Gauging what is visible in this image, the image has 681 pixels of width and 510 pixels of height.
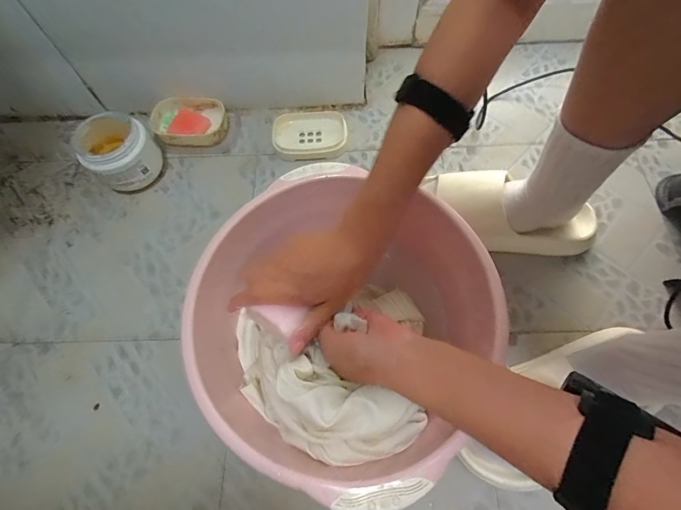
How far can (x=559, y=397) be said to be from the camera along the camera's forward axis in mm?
233

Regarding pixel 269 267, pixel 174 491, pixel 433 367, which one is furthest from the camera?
pixel 174 491

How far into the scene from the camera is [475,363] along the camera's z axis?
27.4 cm

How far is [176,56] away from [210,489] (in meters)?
0.587

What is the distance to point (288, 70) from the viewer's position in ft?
1.800

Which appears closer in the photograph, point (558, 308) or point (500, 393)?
point (500, 393)

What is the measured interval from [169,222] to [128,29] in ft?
0.883

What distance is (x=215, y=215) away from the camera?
540mm

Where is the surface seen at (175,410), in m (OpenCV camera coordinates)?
(-0.201, 0.190, 0.427)

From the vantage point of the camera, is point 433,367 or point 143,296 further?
point 143,296

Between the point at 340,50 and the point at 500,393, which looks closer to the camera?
the point at 500,393

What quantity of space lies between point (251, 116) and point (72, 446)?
541 millimetres

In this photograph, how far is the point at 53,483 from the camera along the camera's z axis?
1.308 ft

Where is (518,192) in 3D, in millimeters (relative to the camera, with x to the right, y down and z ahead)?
(216, -76, 424)

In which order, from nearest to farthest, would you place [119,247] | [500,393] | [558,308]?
1. [500,393]
2. [558,308]
3. [119,247]

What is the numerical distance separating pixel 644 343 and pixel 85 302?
65.2cm

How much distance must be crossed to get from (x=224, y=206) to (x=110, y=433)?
331 mm

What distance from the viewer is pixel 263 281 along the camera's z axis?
337 mm

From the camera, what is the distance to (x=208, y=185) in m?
0.558

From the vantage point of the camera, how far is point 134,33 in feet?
1.607

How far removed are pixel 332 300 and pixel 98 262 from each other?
0.399m

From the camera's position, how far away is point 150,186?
564 millimetres

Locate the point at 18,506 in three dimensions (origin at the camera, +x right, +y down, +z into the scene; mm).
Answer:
(-360, 281, 390)
